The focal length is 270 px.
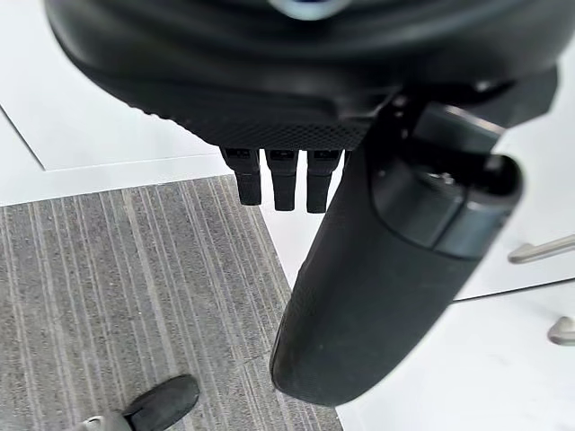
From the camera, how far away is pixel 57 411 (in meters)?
0.40

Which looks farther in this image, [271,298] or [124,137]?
[271,298]

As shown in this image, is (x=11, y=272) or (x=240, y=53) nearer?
(x=240, y=53)

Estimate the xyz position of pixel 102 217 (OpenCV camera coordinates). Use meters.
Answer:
(-0.393, -0.016, 0.535)

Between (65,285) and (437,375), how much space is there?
0.60 metres

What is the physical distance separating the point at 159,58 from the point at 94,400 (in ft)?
1.90

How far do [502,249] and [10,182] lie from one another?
0.69 m

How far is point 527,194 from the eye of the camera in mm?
193

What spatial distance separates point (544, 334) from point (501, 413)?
0.10 metres

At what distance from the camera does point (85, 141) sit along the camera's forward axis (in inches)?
16.54

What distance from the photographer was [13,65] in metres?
0.29

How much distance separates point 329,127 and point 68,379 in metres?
0.59

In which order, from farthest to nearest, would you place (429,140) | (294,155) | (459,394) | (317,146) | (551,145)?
(459,394), (551,145), (294,155), (317,146), (429,140)

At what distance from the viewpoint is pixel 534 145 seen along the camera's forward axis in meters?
0.18

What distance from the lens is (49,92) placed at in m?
0.33

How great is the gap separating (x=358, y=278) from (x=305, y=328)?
1.8 centimetres

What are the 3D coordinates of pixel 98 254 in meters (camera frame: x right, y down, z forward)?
(-0.382, 0.055, 0.507)

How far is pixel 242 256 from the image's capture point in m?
0.60

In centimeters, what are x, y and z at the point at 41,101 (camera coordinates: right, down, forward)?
(-33.2, -15.9, 33.9)

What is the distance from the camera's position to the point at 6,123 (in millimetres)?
344

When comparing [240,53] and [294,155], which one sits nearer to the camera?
[240,53]

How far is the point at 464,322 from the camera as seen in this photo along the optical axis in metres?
0.26

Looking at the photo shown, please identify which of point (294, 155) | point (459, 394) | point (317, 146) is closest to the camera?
point (317, 146)
